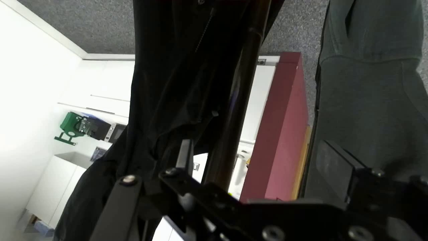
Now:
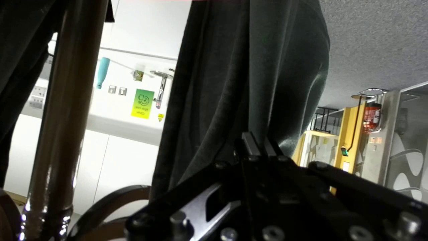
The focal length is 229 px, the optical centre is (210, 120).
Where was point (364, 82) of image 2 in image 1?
out of view
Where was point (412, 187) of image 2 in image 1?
out of view
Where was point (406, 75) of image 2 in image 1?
out of view
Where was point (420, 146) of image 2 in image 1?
out of view
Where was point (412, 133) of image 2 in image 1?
out of view
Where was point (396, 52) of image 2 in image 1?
out of view
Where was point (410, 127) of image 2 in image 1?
out of view
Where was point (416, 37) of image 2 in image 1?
out of view
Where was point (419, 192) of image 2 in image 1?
out of view
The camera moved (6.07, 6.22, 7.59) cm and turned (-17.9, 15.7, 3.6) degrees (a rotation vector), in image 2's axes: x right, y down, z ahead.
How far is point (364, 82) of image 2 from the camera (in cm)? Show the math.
In image 1: out of view, so can't triangulate
Depth by eye ≈ 377.4 cm
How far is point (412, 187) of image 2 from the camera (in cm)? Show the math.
In image 1: out of view, so can't triangulate
Depth by eye ≈ 315.5 cm
